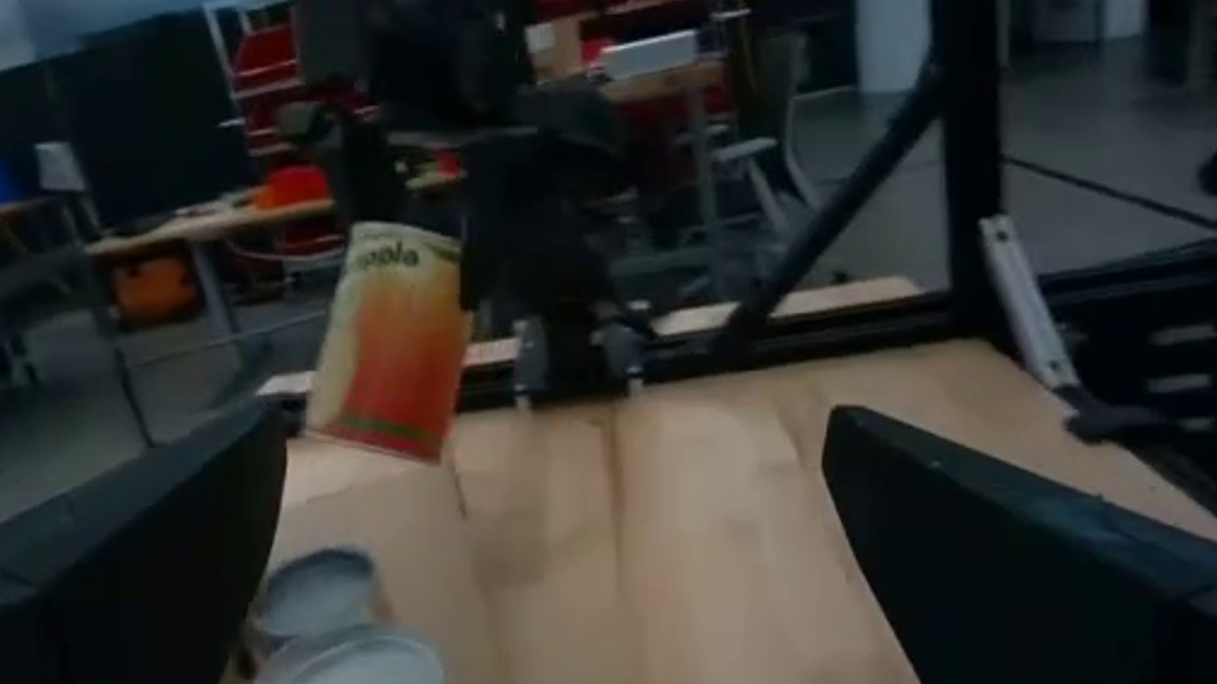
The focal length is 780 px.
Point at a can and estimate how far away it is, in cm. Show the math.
Position in the image: (398, 326)
Opposite edges: (370, 447), (424, 232)
Span in pixels = √((424 − 370)² + (447 − 232)²) = 222 px
Actual span ≈ 9.9 cm
Depth = focal length × actual span ÷ span in pixels = 780 × 9.9 ÷ 222 = 34.8 cm
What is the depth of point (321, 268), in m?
3.563
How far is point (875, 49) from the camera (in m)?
4.793
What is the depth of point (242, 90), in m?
3.556
